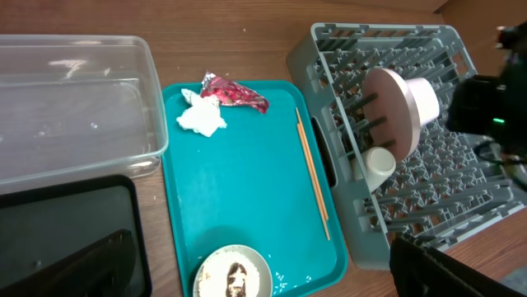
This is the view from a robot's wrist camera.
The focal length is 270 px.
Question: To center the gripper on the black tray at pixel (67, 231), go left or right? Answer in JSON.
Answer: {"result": "left"}

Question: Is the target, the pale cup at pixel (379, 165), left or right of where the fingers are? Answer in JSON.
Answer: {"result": "right"}

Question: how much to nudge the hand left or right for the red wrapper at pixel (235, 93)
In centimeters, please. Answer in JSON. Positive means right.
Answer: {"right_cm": -5.6}

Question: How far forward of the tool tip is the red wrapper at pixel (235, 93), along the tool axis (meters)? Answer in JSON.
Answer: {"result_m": 0.435}

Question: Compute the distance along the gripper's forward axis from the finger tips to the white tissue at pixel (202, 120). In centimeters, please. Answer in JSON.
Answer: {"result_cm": 37.3}

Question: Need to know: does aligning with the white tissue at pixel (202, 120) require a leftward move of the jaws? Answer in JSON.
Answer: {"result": true}

